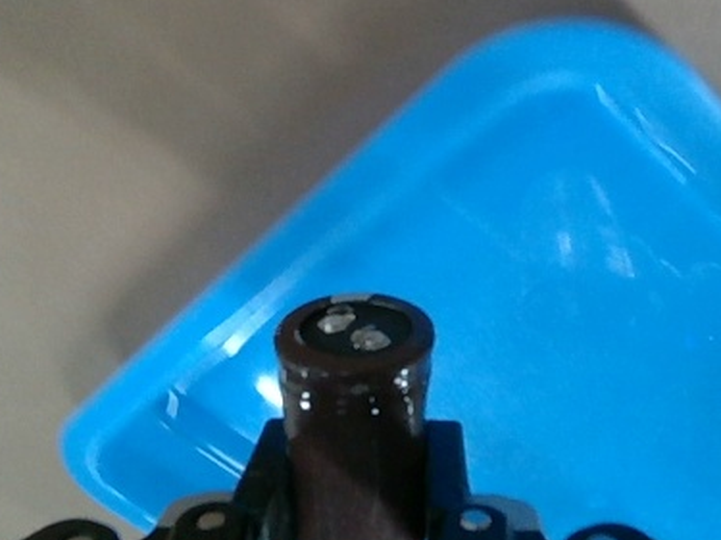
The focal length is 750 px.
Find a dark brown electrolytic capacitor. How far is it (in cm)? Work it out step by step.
Location: (358, 460)
Edge pixels: (289, 463), (427, 463)
Span in pixels = 427 − 289 = 138 px
Real span ≈ 2.5 cm
Distance = focal length × real span / span in pixels = 750 × 2.5 / 138 = 13.6 cm
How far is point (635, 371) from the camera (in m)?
0.237
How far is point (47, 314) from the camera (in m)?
0.272
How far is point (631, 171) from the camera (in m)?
0.198
